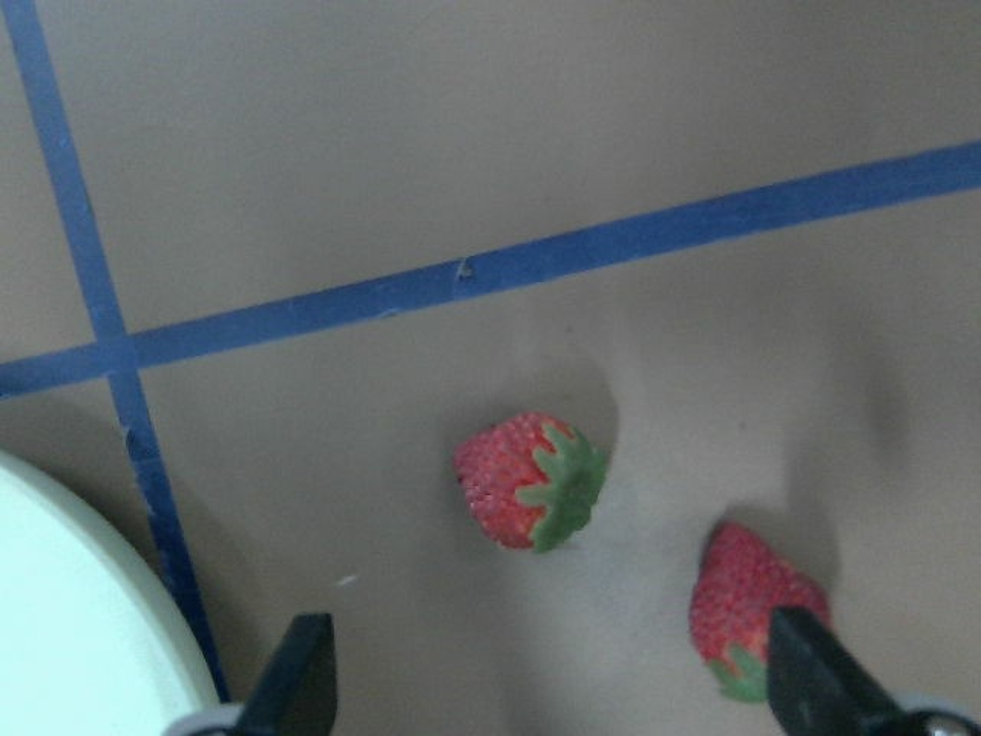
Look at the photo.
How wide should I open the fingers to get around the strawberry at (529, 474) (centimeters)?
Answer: roughly 3.2cm
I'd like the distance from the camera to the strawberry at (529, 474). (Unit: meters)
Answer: Close to 0.161m.
